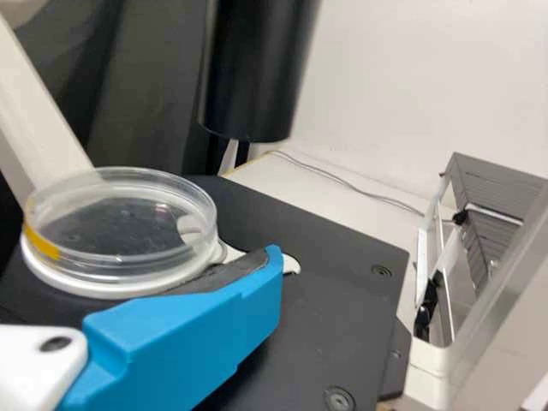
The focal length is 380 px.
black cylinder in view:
Yes.
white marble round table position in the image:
White marble round table not visible.
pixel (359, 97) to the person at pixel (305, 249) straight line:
No person in view.
